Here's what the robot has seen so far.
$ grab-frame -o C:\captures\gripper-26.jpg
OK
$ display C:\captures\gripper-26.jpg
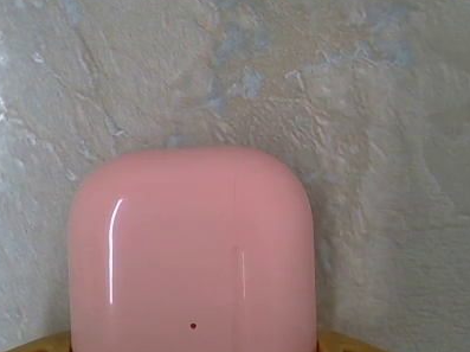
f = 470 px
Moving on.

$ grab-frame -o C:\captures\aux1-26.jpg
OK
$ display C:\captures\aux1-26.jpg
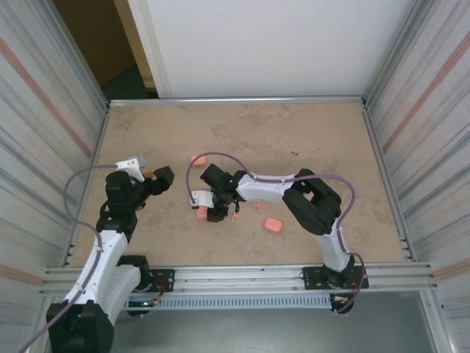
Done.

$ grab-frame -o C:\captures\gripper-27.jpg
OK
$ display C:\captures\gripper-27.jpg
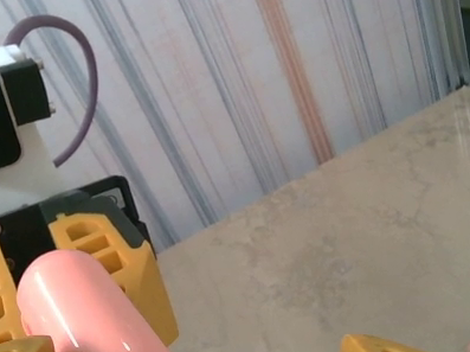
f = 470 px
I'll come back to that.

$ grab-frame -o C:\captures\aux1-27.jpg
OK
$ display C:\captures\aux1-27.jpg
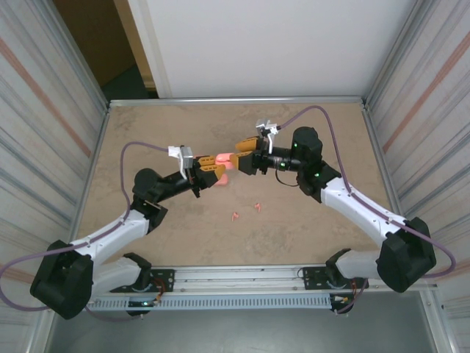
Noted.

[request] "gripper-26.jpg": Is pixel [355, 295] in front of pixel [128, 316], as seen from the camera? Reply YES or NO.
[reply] NO
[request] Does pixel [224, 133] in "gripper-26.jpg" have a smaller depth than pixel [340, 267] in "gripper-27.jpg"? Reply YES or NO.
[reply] YES
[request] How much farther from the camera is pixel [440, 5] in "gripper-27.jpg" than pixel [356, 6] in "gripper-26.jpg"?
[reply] 0.649 m
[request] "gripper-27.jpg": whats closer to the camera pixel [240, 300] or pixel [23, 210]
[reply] pixel [23, 210]
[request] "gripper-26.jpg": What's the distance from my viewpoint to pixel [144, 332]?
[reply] ~0.078 m
